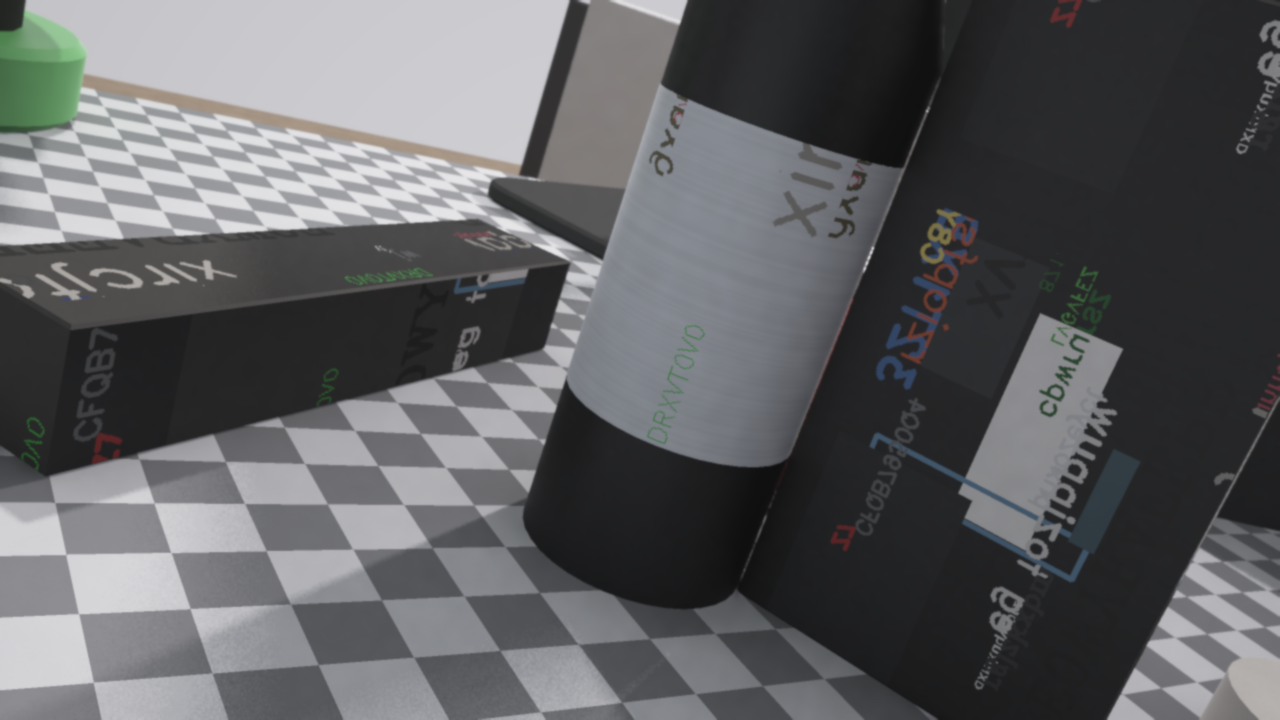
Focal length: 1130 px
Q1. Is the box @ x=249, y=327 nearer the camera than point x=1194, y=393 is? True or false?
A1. False.

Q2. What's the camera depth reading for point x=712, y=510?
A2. Approximately 26.6 centimeters.

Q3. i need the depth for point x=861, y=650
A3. Approximately 27.4 centimeters.

